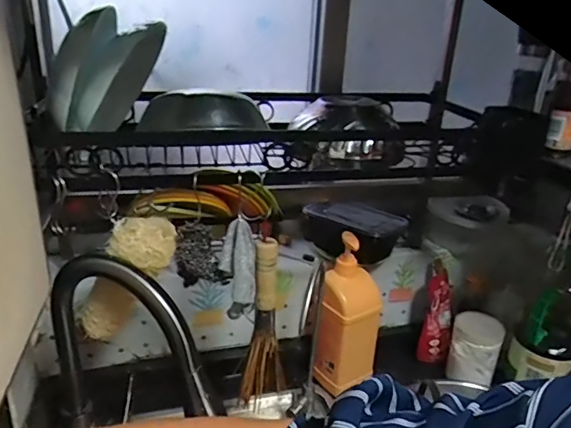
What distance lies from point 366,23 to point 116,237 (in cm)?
62.5

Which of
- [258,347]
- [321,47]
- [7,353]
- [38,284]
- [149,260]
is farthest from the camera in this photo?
[321,47]

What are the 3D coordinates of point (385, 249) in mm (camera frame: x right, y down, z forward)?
(180, 64, 877)

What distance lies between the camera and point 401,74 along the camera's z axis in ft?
2.961

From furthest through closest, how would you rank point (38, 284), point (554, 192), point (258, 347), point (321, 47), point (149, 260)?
point (321, 47), point (554, 192), point (258, 347), point (149, 260), point (38, 284)

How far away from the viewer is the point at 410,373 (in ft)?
3.116

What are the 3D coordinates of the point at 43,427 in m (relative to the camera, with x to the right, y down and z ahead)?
(-0.358, 0.315, 0.719)

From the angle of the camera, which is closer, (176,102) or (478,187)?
(176,102)

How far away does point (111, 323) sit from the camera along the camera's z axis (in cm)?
61.5

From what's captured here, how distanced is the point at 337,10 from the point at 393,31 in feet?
0.367

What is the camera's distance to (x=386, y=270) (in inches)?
35.91

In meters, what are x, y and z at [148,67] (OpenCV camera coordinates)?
(-0.189, -0.202, 0.672)

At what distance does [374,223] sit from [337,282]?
12.4cm

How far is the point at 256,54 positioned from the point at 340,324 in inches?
19.81

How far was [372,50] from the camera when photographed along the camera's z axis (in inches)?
37.21

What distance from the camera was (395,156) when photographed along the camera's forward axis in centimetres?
65.6

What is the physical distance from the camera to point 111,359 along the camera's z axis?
0.827 metres

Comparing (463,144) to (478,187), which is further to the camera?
(478,187)

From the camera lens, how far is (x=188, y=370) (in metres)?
0.549

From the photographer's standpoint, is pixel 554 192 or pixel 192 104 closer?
pixel 192 104

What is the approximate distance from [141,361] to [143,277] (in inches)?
14.05

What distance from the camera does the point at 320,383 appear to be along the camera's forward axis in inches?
34.14

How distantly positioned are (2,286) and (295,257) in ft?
1.729
